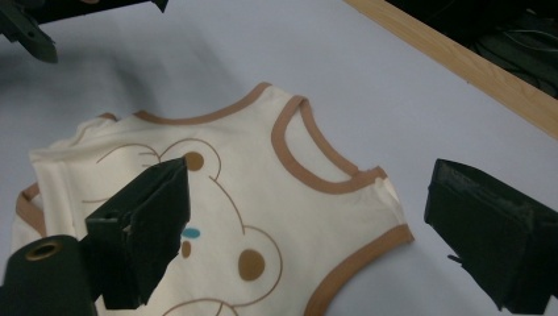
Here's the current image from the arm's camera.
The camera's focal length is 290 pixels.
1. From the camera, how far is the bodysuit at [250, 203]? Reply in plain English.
0.24 m from the camera.
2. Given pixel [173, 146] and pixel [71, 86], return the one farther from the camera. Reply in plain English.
I'd go with pixel [71, 86].
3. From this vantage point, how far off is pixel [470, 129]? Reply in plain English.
It's roughly 0.29 m from the lens.
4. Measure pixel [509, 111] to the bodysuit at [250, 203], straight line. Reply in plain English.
roughly 0.30 m
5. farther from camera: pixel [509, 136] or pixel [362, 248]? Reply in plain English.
Pixel [509, 136] sits farther back.
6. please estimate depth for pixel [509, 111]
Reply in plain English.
The camera is 0.31 m from pixel [509, 111].
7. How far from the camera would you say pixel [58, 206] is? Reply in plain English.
0.24 m from the camera.
